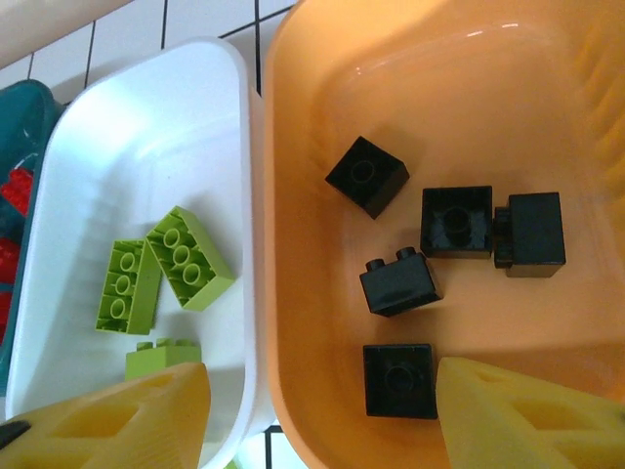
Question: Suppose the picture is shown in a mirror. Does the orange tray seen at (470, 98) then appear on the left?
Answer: yes

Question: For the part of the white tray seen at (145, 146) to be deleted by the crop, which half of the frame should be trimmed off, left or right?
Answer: left

